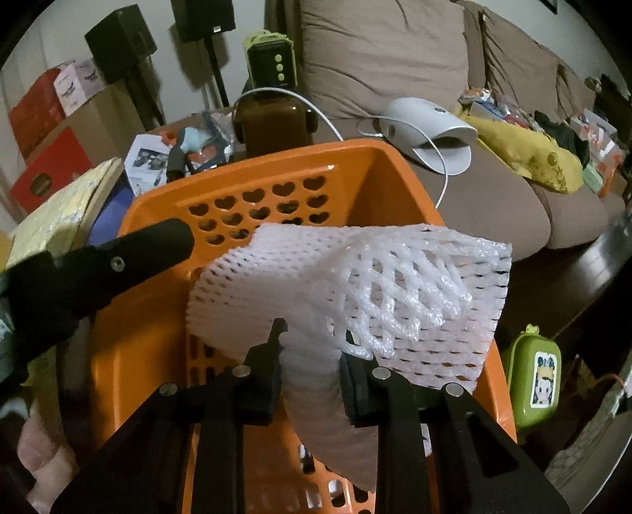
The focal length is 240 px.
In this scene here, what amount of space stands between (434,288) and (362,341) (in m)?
0.035

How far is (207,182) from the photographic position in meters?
0.177

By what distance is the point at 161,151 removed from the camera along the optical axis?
0.499 metres

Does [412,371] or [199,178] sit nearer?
[412,371]

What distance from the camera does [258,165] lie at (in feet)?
0.575

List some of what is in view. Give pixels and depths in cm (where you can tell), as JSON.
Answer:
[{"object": "white foam net sleeve", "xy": [356, 285]}, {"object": "orange plastic basket", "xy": [356, 158], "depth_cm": 18.1}, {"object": "brown box", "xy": [273, 127], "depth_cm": 22.8}, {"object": "white appliance", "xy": [427, 131]}, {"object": "brown sofa", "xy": [494, 198], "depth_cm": 37.0}, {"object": "green case", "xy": [533, 384]}]

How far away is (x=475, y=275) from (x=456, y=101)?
716 millimetres

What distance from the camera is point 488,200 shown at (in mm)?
366

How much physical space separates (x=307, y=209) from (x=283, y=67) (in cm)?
19.9

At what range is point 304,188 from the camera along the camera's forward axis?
19.6 centimetres

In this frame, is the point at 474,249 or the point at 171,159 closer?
the point at 474,249

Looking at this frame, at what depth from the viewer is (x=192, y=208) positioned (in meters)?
0.195

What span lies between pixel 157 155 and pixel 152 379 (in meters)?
0.566

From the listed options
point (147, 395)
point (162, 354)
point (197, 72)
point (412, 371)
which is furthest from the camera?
point (197, 72)

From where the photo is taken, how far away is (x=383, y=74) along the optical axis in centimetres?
45.2

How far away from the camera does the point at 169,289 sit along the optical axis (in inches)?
7.97

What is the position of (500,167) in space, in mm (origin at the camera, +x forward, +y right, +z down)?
(414, 456, -226)

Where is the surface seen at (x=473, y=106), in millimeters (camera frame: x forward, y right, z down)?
(453, 451, -431)
